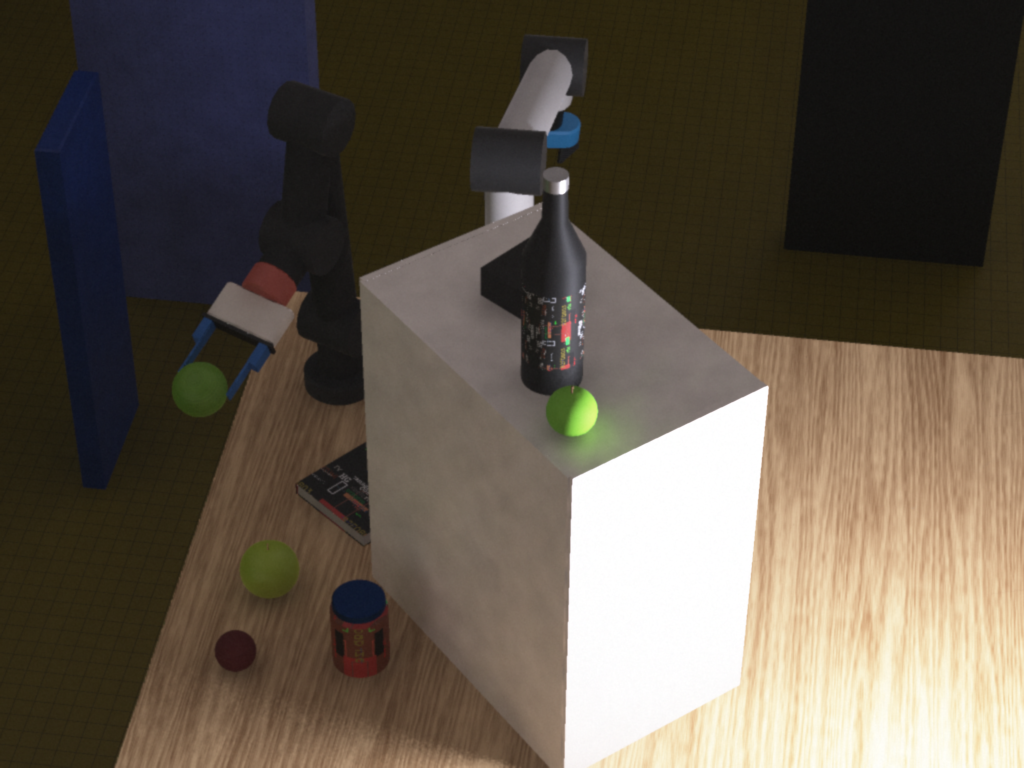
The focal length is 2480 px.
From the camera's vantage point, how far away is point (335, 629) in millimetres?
3319

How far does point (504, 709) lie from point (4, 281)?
2.563m

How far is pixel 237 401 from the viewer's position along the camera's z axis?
5.202 metres

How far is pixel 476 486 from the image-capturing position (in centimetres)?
310.9

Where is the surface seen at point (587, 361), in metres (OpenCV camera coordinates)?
(0.093, -0.028, 3.051)

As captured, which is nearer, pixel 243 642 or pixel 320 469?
pixel 243 642

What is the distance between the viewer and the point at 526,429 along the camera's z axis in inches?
116.30

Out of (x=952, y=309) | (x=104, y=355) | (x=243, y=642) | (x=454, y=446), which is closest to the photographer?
(x=454, y=446)

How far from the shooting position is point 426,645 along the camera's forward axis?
11.198 ft

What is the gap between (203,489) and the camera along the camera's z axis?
4994 mm

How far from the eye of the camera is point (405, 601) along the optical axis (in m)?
3.447

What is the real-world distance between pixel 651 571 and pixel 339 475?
27.90 inches

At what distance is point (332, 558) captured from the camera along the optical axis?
139.46 inches

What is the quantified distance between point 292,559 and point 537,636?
47.6 cm

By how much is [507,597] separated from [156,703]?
20.73 inches

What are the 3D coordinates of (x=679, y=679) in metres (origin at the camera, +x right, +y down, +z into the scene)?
(0.221, 0.389, 3.264)

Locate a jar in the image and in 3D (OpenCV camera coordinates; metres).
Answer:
[359, 628], at (-0.203, 0.326, 3.298)

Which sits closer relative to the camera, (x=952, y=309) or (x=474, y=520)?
(x=474, y=520)
